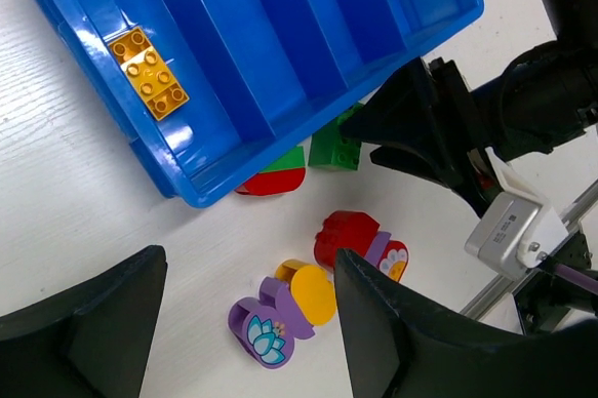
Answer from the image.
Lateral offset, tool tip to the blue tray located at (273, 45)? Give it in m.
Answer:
0.014 m to the right.
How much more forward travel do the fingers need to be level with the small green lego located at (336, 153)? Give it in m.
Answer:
0.194 m.
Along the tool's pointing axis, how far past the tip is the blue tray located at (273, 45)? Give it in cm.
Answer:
26.9 cm.
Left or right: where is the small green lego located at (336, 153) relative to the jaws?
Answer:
Right.
